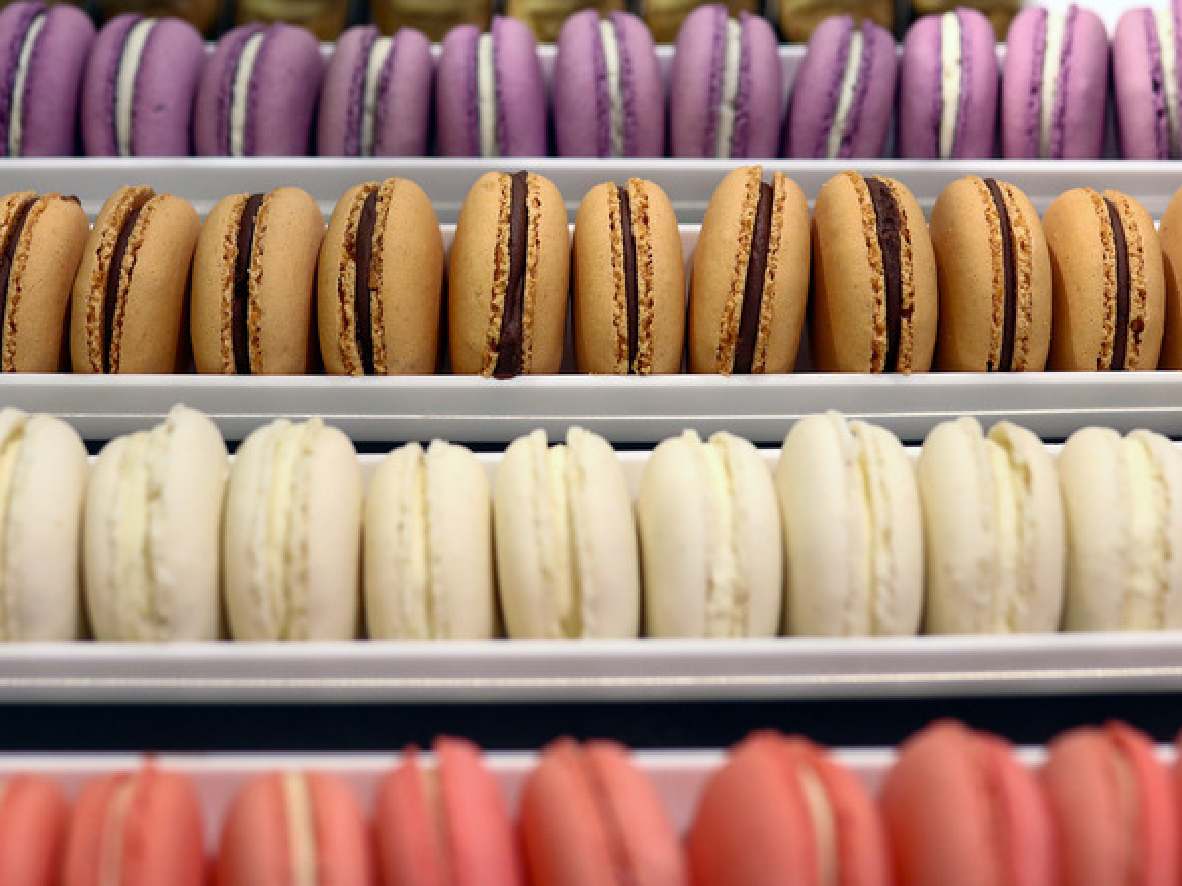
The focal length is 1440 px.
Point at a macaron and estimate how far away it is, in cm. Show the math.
Location: (13, 530)
Edges: (1, 640), (25, 413)
Size in the image = √((25 − 1)² + (640 − 413)²) = 228 px
Actual size ≈ 4.0 cm
Depth = focal length × actual size / size in the image = 1440 × 4.0 / 228 = 25.3 cm
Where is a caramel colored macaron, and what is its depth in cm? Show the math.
Location: (749, 276)
Edges: (737, 373), (762, 168)
Size in the image = √((762 − 737)² + (373 − 168)²) = 207 px
Actual size ≈ 4.4 cm
Depth = focal length × actual size / size in the image = 1440 × 4.4 / 207 = 30.6 cm
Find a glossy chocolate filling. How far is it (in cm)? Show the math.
Location: (515, 282)
Edges: (509, 377), (523, 172)
Size in the image = √((523 − 509)² + (377 − 172)²) = 205 px
Actual size ≈ 4.4 cm
Depth = focal length × actual size / size in the image = 1440 × 4.4 / 205 = 30.9 cm
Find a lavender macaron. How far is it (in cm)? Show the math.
Location: (608, 87)
Edges: (596, 11), (616, 156)
Size in the image = √((616 − 596)² + (156 − 11)²) = 146 px
Actual size ≈ 3.9 cm
Depth = focal length × actual size / size in the image = 1440 × 3.9 / 146 = 38.5 cm
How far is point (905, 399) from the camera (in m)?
0.308
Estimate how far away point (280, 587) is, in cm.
25.4
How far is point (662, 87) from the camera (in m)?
0.392
